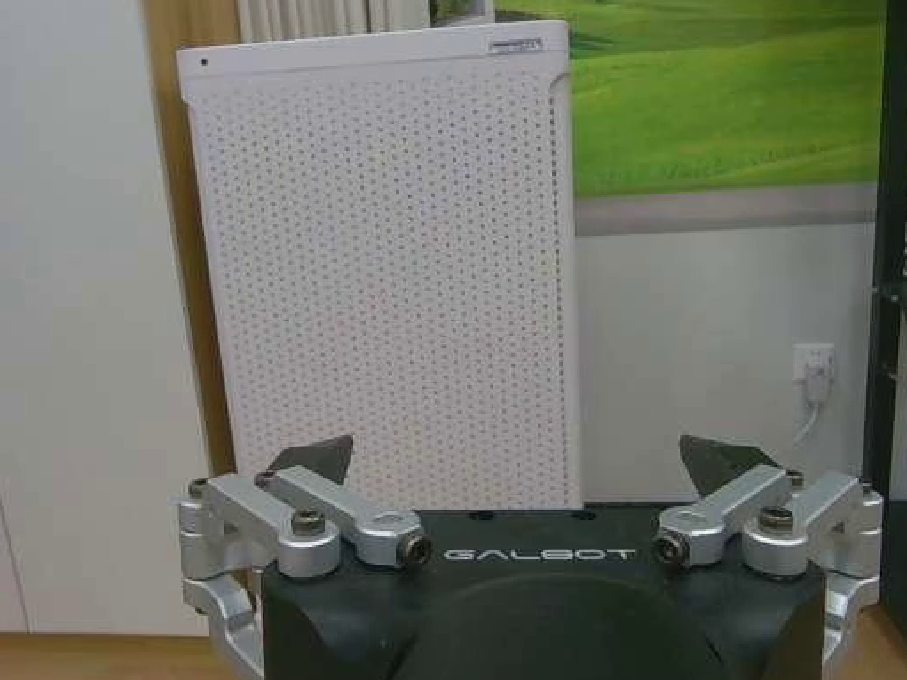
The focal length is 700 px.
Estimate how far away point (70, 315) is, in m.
1.107
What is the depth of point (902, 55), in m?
1.235
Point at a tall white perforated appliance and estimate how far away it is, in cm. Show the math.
Position in the image: (386, 194)
Opposite edges: (211, 275), (571, 263)
Span in the image = sqrt((571 - 211)**2 + (275 - 263)**2) = 360 px
True span ~ 53.2 cm
Distance from the camera = focal length * true span / span in the image = 700 * 53.2 / 360 = 103.4 cm
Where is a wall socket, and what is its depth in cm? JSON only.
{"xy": [808, 354], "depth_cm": 149.0}
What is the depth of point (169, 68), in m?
1.064
